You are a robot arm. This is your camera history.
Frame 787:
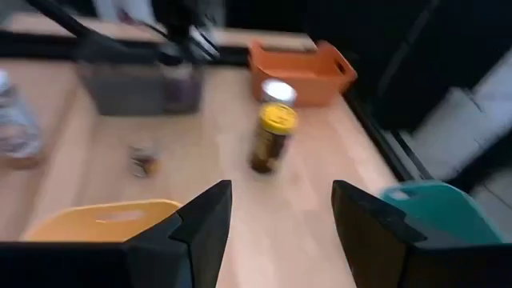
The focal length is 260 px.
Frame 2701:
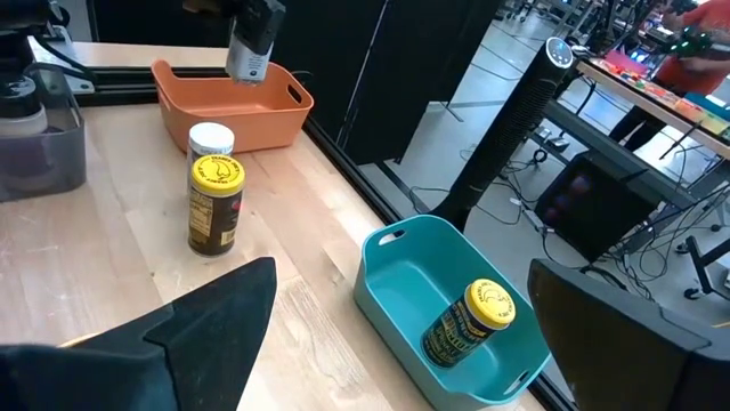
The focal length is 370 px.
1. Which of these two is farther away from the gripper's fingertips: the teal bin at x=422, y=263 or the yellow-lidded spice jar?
The teal bin
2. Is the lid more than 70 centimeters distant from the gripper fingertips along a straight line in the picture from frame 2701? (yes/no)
No
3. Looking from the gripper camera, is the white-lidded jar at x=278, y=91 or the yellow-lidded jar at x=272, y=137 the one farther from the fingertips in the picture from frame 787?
The white-lidded jar
